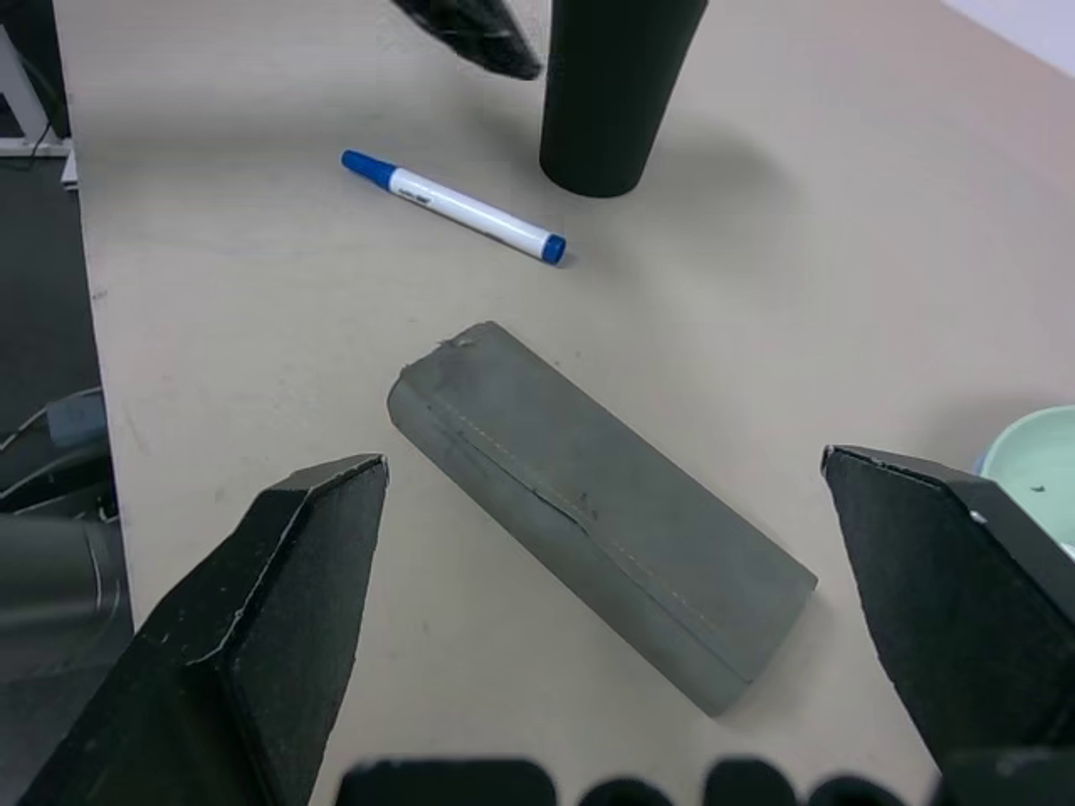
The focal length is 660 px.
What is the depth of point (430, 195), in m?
0.318
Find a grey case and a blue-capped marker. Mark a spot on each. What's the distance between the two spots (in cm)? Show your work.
Grey case: at (699, 591), depth ≈ 20.3 cm
Blue-capped marker: at (415, 188), depth ≈ 32.0 cm
Difference in the image plane ≈ 19.4 cm
Depth difference = 32.0 − 20.3 = 11.7 cm
Straight-line distance = √(difference in the image plane² + depth difference²) = √(19.4² + 11.7²) = 22.7 cm
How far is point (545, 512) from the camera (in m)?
0.218
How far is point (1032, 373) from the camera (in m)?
0.308
